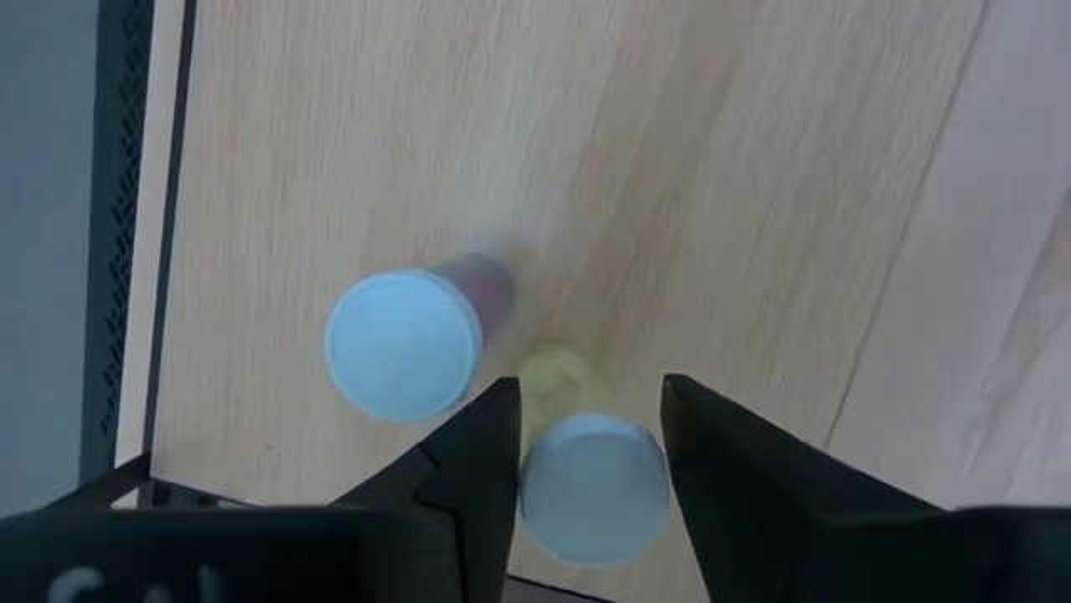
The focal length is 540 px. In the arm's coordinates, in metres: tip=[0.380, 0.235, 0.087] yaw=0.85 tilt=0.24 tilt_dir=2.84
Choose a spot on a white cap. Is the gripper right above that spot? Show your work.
White cap: pixel (404, 340)
Spot straight below the gripper: (591, 401)
Offset right in the picture ≈ -0.031 m
Offset up in the picture ≈ 0.015 m
Picture right, in the arm's axes = (cos(yaw), sin(yaw)) = (cos(0.85), sin(0.85)) = (0.660, 0.751)
Picture up, in the arm's axes = (-sin(yaw), cos(yaw)) = (-0.751, 0.660)
Move = offset right × picture right + offset up × picture up = -0.031 × (0.660, 0.751) + 0.015 × (-0.751, 0.660) = (-0.032, -0.013) m
Goal = tip + move = (0.380, 0.235) + (-0.032, -0.013) = (0.348, 0.222) m
Length of the move = √((-0.032)² + (-0.013)²) = 0.035 m
Lined up (within 0.02 m)? 0.035 ≥ 0.02, so no
